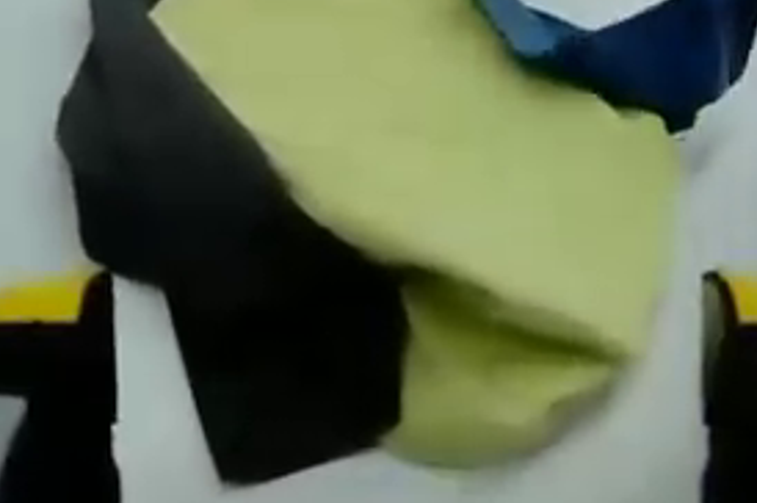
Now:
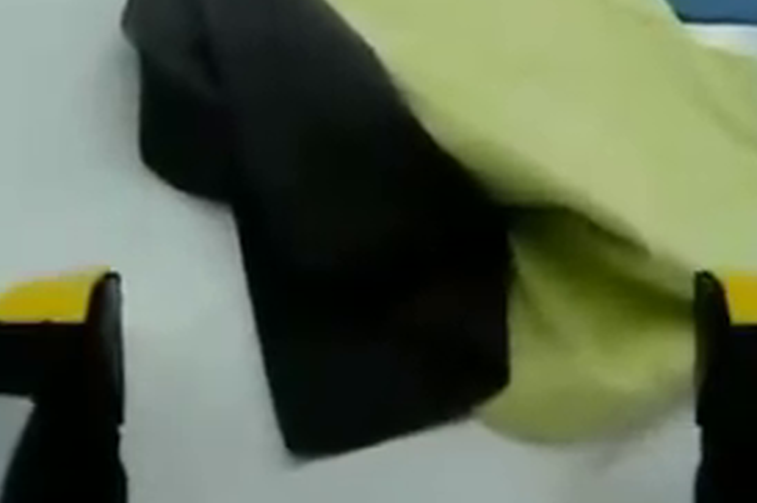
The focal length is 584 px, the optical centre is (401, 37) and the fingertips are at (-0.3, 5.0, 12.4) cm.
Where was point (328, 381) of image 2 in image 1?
[254, 416]
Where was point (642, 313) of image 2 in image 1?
[529, 354]
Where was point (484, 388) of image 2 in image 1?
[384, 422]
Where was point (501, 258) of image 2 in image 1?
[394, 307]
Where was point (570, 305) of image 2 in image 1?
[457, 348]
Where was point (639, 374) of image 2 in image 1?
[527, 408]
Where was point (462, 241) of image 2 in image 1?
[355, 298]
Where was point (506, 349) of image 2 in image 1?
[399, 389]
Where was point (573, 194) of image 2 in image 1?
[436, 256]
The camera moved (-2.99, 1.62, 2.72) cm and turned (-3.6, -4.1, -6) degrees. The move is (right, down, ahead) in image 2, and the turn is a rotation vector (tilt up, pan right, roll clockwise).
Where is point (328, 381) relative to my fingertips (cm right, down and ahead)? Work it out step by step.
Match in image 1: (254, 416)
Lens distortion: too large to triangulate
Depth by eye ≈ 13.2 cm
Right of the camera ≈ -1.9 cm
Down from the camera ≈ 9.0 cm
From the fingertips = (right, down, depth) − fingertips = (-1.9, 9.0, 13.2) − (-0.3, 5.0, 12.4) = (-1.6, 4.0, 0.8) cm
Is that point where the fingertips would close? no
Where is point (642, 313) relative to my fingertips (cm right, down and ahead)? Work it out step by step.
Match in image 1: (529, 354)
Lens distortion: too large to triangulate
Depth by eye ≈ 15.2 cm
Right of the camera ≈ 7.3 cm
Down from the camera ≈ 8.4 cm
From the fingertips = (right, down, depth) − fingertips = (7.3, 8.4, 15.2) − (-0.3, 5.0, 12.4) = (7.6, 3.4, 2.8) cm
Is that point where the fingertips would close? no
